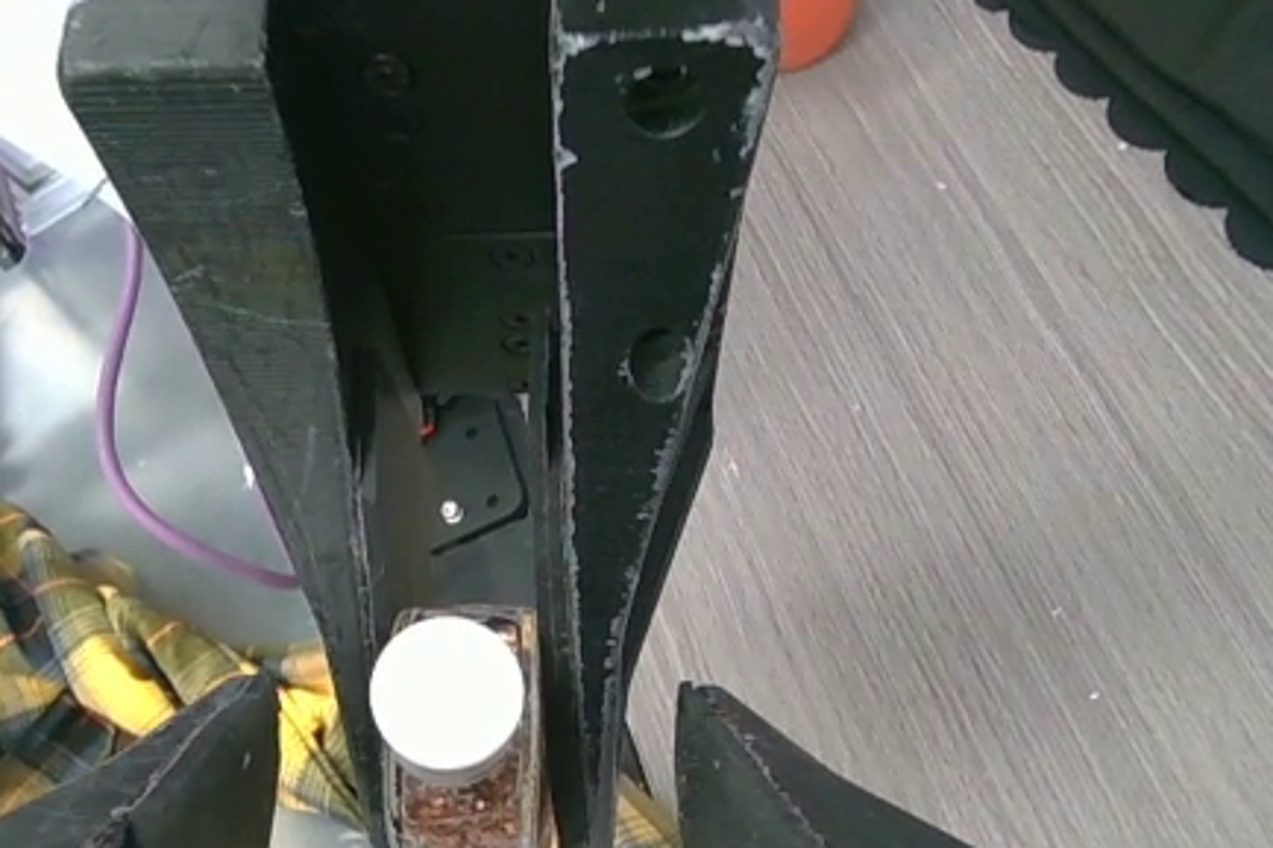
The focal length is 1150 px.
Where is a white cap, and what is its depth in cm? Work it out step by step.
Position in the image: (444, 682)
Edges: (411, 768), (482, 626)
Size in the image = √((482 - 411)² + (768 - 626)²) = 159 px
Physical size ≈ 1.6 cm
Distance = focal length × physical size / size in the image = 1150 × 1.6 / 159 = 11.6 cm
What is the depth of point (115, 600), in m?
0.530
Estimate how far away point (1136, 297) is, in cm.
46.1
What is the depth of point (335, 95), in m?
0.129
